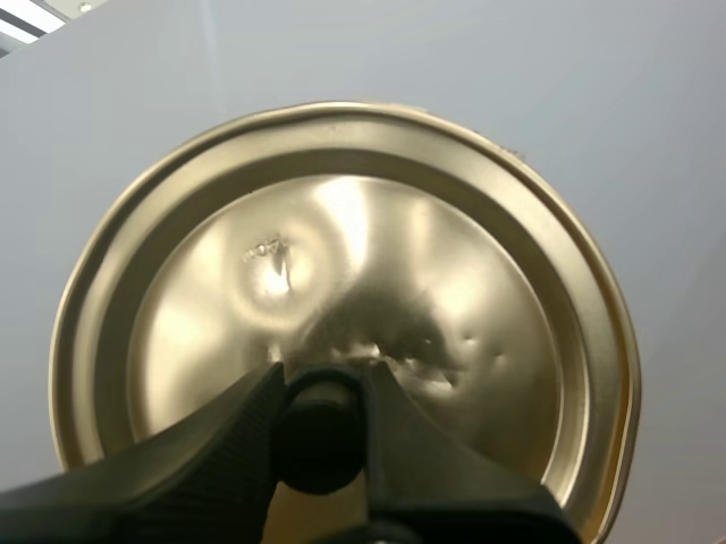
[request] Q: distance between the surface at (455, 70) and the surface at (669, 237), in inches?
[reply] 10.3
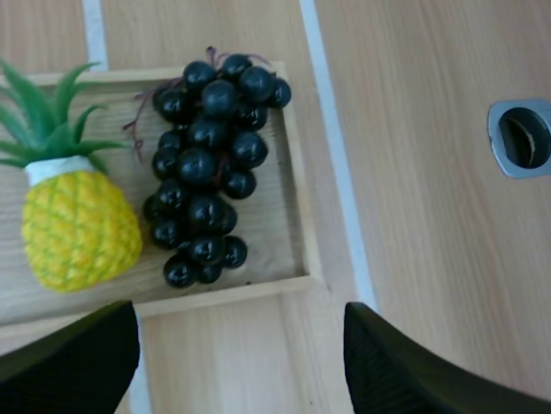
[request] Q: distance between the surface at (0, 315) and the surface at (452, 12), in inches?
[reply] 16.2
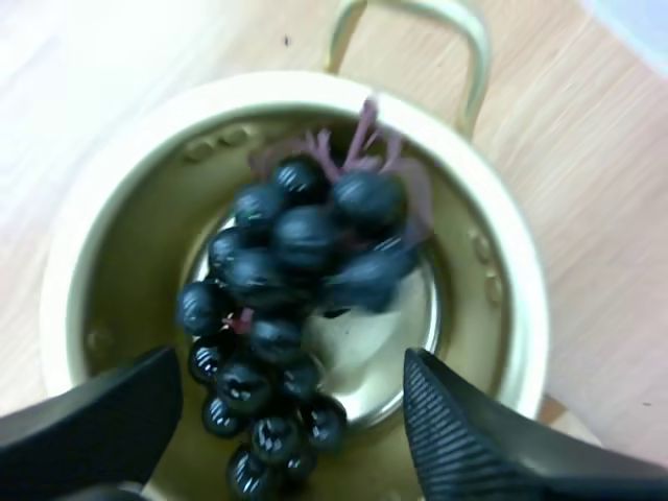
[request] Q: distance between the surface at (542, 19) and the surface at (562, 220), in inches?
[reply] 3.9
